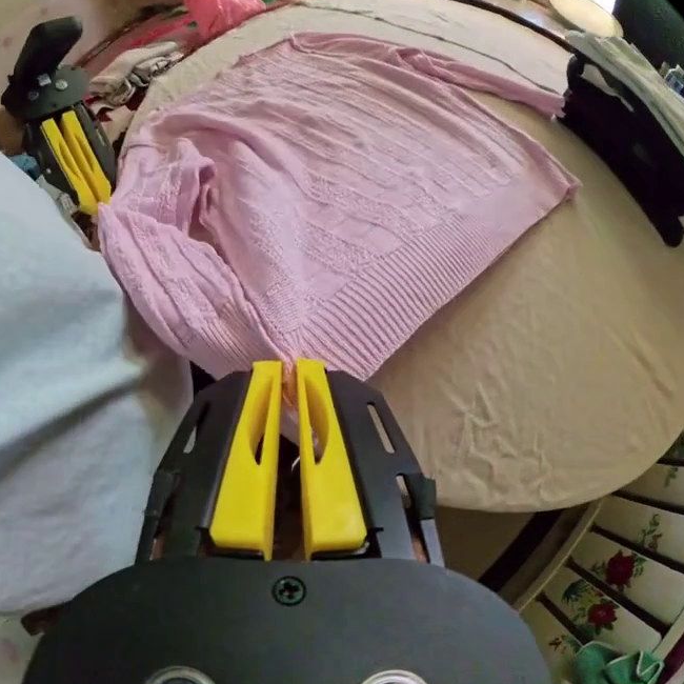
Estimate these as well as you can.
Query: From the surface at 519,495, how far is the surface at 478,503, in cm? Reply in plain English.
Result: Around 4.3 centimeters.
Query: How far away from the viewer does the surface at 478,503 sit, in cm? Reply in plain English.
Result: Roughly 23.0 centimeters from the viewpoint.
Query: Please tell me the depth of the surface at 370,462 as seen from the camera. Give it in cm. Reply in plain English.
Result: Roughly 7.6 centimeters from the viewpoint.
